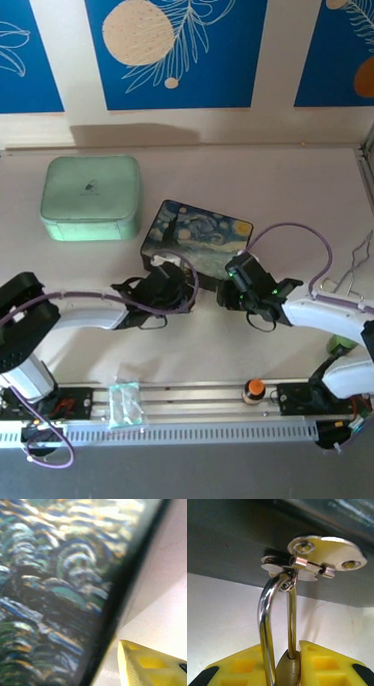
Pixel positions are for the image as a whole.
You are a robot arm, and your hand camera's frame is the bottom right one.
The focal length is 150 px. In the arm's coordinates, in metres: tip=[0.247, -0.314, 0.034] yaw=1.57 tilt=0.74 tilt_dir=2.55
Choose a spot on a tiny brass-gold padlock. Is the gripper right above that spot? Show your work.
Tiny brass-gold padlock: at (288, 672)
Going straight down, the gripper lands at: (285, 649)
Offset right in the image ≈ -0.005 m
Offset up in the image ≈ -0.008 m
Image right, in the arm's axes = (cos(yaw), sin(yaw)) = (cos(1.57), sin(1.57)) = (0.001, 1.000)
Image up, in the arm's axes = (-sin(yaw), cos(yaw)) = (-1.000, 0.001)
Move = offset right * image right + offset up * image up = -0.005 * (0.001, 1.000) + (-0.008) * (-1.000, 0.001) = (0.008, -0.005) m
Goal = tip + move = (0.247, -0.314) + (0.008, -0.005) = (0.255, -0.319) m
Length of the move = sqrt(0.008^2 + (-0.005)^2) = 0.009 m
Lined up (within 0.02 m)? 0.009 < 0.02, so yes
